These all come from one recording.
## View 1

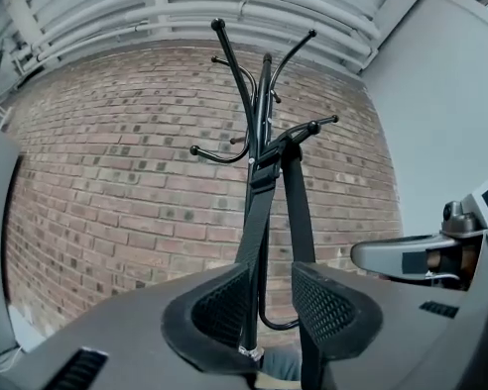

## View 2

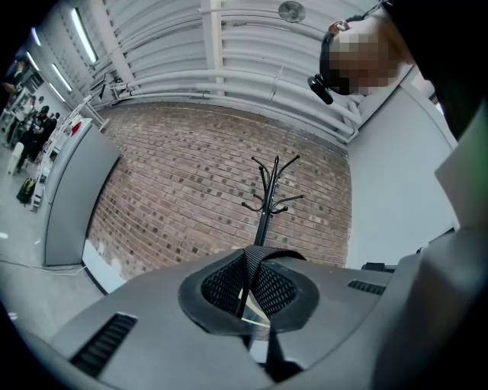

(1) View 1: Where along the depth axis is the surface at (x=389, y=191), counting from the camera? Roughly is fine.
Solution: Approx. 64 cm
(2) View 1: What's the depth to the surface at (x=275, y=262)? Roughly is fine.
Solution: Approx. 52 cm
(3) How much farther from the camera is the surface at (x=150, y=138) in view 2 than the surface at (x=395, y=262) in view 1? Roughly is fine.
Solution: 97 cm
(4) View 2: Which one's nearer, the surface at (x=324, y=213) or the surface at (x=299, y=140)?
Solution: The surface at (x=324, y=213)
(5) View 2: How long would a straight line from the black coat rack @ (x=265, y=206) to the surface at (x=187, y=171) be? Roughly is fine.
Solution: Approx. 74 cm
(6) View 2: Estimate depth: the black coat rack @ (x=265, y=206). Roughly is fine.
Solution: Approx. 60 cm
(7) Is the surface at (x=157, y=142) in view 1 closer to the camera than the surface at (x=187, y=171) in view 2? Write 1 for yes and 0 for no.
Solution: 1
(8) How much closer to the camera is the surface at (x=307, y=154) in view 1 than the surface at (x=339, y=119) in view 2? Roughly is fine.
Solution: 33 cm
